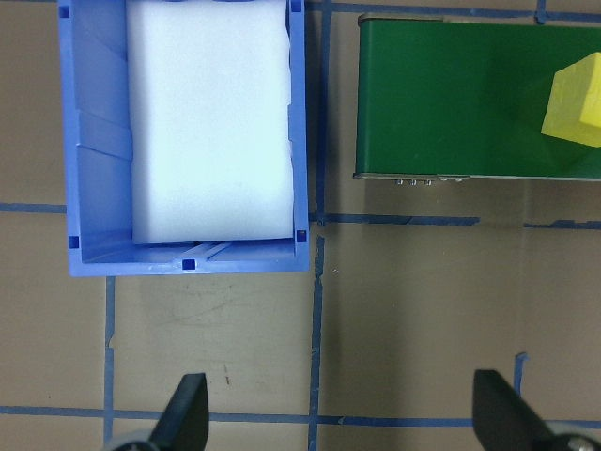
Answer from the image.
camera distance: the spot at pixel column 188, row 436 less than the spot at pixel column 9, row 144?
yes

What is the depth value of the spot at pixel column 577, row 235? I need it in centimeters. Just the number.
49.9

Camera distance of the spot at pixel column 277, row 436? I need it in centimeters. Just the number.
51.1

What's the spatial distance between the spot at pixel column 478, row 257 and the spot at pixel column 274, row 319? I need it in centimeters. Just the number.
24.6

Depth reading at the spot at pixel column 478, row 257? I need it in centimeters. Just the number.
50.1

